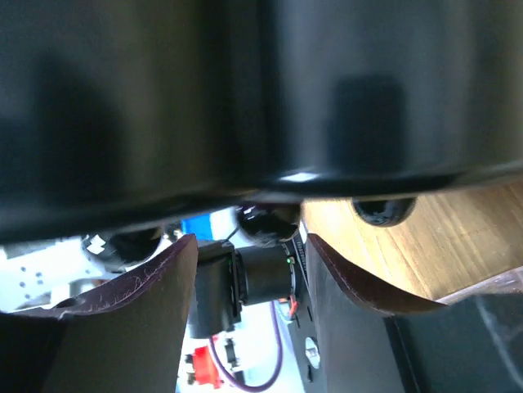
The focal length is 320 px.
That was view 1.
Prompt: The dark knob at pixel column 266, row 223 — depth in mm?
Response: around 135 mm

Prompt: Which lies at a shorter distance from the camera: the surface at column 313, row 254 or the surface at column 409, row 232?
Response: the surface at column 313, row 254

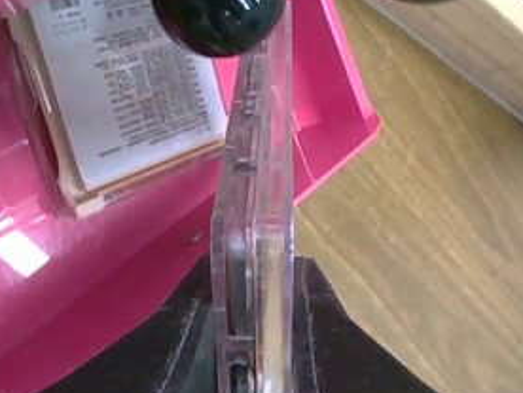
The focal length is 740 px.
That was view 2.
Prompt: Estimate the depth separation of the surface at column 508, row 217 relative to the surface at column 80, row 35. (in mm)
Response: around 193 mm

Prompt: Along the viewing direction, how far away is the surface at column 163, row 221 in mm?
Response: around 254 mm

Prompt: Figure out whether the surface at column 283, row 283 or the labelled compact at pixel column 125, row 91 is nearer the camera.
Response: the surface at column 283, row 283

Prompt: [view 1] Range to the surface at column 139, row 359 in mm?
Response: around 80 mm

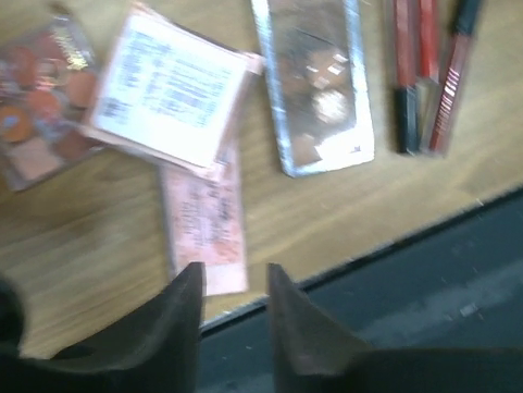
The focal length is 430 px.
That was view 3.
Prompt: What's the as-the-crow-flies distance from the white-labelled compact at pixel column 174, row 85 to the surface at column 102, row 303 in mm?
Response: around 140 mm

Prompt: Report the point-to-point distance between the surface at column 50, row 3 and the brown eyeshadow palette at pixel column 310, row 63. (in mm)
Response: around 134 mm

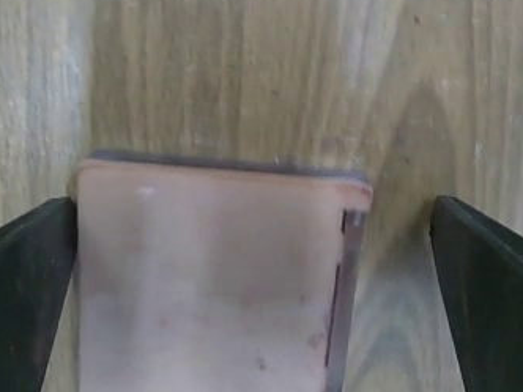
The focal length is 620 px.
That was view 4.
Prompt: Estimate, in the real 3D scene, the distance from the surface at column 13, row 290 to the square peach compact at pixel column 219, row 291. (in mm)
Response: around 50 mm

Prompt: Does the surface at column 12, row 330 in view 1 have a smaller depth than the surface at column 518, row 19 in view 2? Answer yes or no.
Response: yes

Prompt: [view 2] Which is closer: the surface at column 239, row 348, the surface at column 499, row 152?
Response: the surface at column 239, row 348

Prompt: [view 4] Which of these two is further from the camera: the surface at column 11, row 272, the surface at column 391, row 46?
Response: the surface at column 391, row 46

